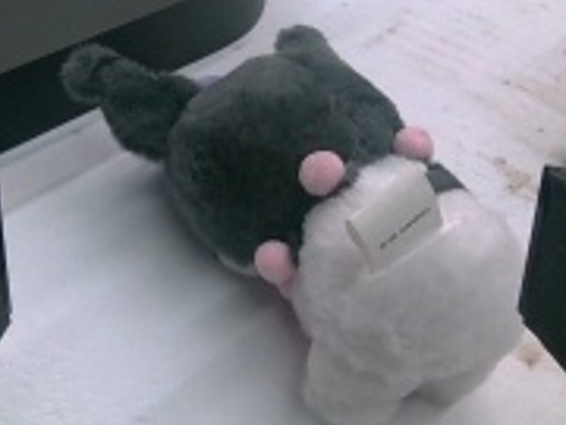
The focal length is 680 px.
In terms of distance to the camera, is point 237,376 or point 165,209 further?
point 165,209

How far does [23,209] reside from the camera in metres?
0.197

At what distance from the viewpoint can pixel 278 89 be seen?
0.559 ft

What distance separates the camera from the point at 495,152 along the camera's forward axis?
0.258 metres

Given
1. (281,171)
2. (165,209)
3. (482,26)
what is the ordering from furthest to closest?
(482,26) → (165,209) → (281,171)

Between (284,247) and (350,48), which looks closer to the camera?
(284,247)

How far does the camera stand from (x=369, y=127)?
172 mm

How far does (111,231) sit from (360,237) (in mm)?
90

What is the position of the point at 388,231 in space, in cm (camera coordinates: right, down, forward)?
(2.0, 0.4, 13.6)

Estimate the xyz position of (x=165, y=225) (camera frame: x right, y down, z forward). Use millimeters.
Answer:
(-36, 4, 203)

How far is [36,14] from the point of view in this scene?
0.274 m

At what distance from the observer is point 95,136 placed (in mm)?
226

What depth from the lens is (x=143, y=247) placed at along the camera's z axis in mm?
195

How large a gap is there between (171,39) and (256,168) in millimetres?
105

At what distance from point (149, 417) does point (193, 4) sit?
0.153 metres

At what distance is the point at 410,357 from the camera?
14.5 cm

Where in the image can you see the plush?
(341,212)

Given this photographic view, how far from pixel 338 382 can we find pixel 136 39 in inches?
5.57
